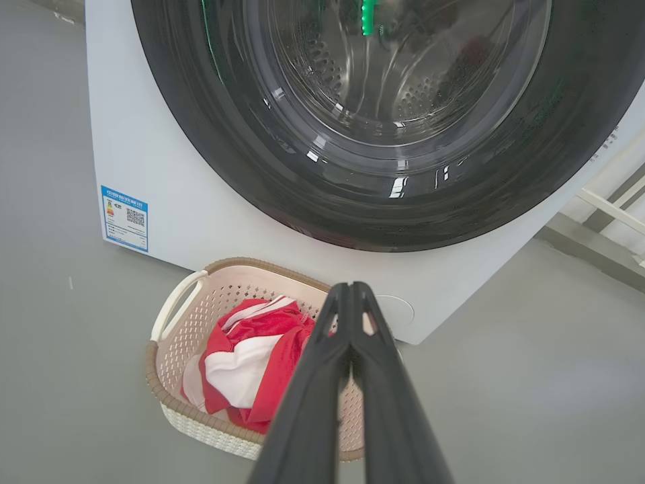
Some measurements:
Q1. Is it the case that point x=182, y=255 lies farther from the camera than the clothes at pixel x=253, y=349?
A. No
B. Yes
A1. B

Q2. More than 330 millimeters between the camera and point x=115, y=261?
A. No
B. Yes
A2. B

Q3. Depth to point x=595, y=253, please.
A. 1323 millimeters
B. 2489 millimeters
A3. A

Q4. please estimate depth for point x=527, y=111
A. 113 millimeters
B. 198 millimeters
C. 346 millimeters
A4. C

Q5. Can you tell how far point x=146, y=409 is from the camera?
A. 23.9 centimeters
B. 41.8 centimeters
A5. B

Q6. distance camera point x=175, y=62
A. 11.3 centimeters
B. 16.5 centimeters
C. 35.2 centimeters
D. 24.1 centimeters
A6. C

